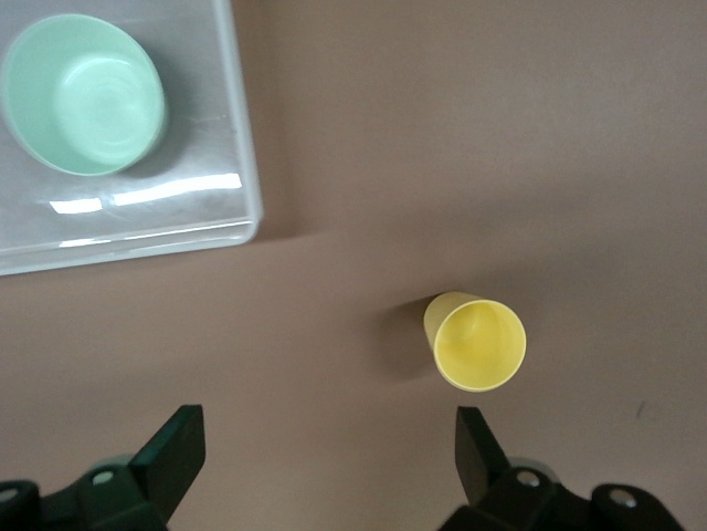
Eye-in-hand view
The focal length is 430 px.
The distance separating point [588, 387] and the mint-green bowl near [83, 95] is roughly 56.6 cm.
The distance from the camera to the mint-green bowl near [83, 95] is 37.3 cm.
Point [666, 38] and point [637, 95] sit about 5.6 cm from each other.
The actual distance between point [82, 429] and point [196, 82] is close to 35.0 cm.
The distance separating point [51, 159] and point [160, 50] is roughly 13.2 cm.
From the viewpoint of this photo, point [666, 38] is 40.2 cm away.
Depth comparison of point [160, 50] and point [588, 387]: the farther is point [588, 387].
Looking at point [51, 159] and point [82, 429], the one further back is point [82, 429].
